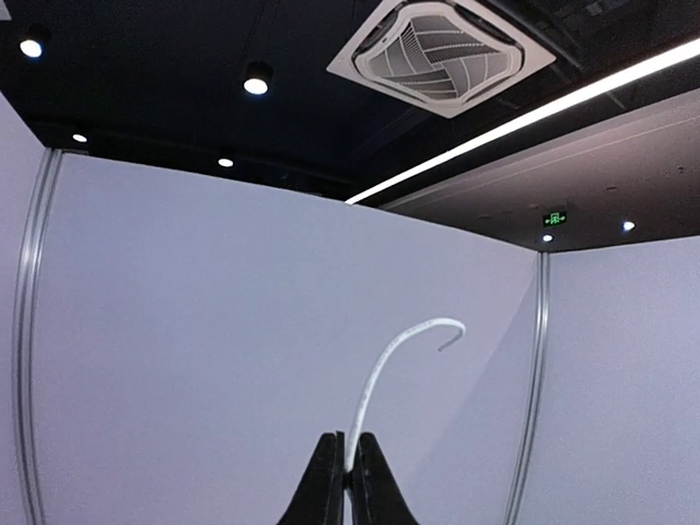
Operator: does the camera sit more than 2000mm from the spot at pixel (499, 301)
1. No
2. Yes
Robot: 1
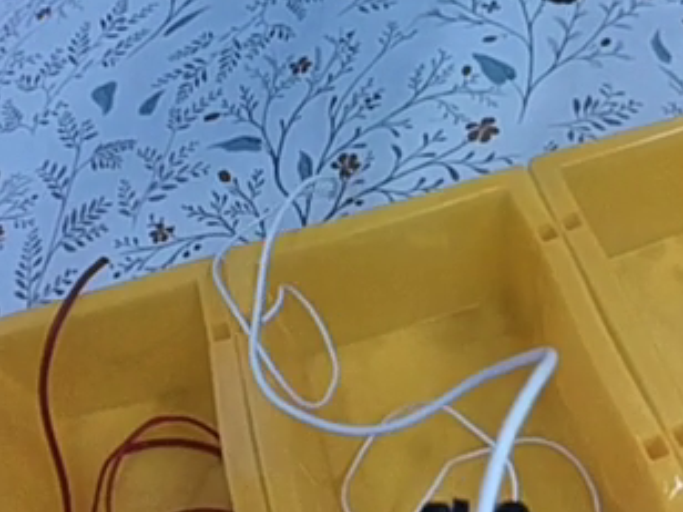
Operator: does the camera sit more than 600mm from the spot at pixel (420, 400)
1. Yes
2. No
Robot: 2
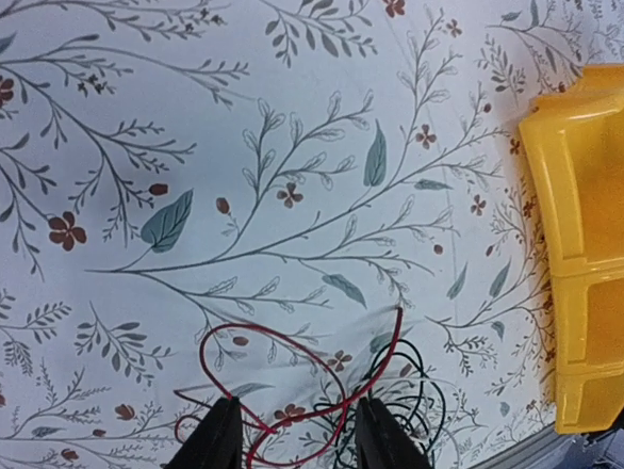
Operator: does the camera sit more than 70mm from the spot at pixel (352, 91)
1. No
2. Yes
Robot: 2
